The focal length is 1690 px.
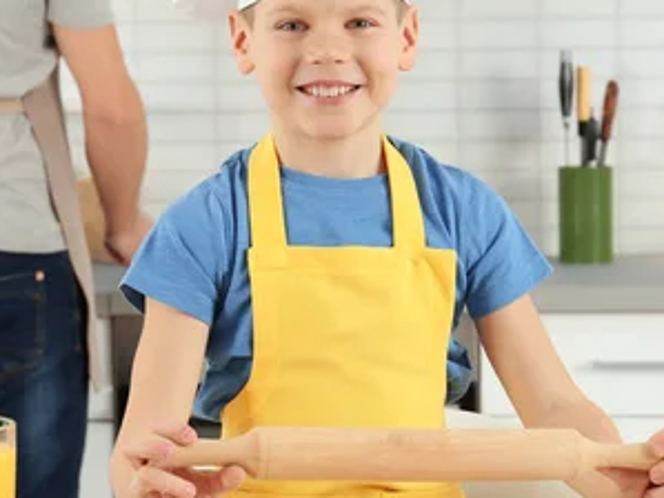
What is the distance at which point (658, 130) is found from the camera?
3.08 meters

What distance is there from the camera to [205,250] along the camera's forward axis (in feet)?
4.94

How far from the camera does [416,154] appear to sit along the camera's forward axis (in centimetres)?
163

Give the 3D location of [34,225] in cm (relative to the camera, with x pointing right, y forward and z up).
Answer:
(-39, 220, 3)

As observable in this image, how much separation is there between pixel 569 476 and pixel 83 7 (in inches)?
47.6

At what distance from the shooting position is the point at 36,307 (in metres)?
2.21

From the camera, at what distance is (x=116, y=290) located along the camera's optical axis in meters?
2.58

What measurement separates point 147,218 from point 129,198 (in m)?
0.12

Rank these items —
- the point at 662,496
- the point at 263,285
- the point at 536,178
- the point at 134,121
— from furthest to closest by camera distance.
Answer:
the point at 536,178
the point at 134,121
the point at 263,285
the point at 662,496

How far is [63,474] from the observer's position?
2.29 meters

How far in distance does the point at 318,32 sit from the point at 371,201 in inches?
7.2

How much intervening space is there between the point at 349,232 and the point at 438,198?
0.11 m

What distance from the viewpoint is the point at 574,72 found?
3.05 meters

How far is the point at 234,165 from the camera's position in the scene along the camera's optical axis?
62.0 inches

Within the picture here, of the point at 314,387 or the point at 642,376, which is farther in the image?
the point at 642,376

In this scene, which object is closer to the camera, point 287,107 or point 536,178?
point 287,107

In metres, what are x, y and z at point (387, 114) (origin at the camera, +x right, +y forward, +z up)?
(0.10, 3.09, 0.25)

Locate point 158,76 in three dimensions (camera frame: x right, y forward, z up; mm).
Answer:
(-318, 3098, 316)

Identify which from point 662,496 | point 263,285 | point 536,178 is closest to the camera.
point 662,496

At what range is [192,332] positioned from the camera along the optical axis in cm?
148

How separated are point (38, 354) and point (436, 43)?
1.17 metres

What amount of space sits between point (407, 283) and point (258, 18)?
270mm
